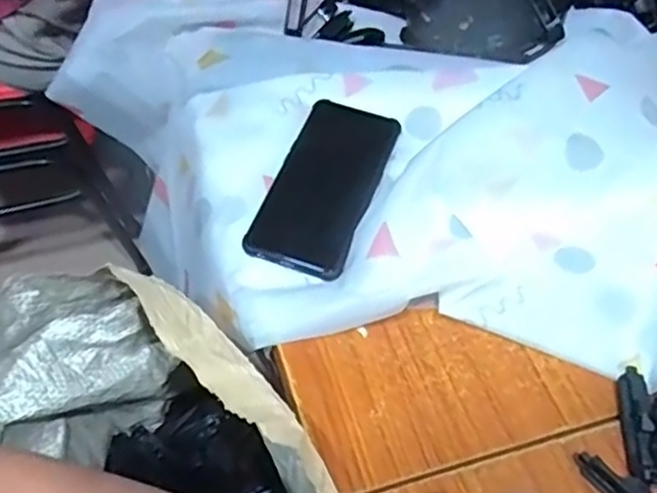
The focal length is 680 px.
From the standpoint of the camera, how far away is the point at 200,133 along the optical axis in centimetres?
56.5

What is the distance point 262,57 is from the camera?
0.593 metres

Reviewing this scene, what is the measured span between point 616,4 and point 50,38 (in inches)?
24.08

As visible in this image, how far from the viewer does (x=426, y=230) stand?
469 mm

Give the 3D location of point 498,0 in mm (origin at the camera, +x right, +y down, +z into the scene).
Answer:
(164, -237, 655)

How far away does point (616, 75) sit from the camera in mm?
554

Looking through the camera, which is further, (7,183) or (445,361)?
(7,183)

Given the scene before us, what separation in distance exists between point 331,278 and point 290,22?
0.280 meters

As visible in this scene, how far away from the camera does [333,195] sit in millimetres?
511

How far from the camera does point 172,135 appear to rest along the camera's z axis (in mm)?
616

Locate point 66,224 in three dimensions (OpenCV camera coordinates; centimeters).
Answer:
(-47.7, -4.0, 122.6)

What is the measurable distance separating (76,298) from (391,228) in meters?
0.220

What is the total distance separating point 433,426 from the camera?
16.57 inches

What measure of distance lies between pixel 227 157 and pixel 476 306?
0.737 feet

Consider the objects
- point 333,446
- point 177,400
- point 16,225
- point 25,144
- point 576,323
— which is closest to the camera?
point 333,446

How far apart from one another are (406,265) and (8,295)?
266 millimetres

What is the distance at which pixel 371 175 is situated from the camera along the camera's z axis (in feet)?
1.729

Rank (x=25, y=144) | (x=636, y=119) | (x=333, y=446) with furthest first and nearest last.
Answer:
1. (x=25, y=144)
2. (x=636, y=119)
3. (x=333, y=446)

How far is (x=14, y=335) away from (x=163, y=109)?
0.905ft

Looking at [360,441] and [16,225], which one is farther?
[16,225]

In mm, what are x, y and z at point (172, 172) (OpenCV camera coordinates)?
(-138, -66, 598)

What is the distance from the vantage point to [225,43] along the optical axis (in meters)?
0.600
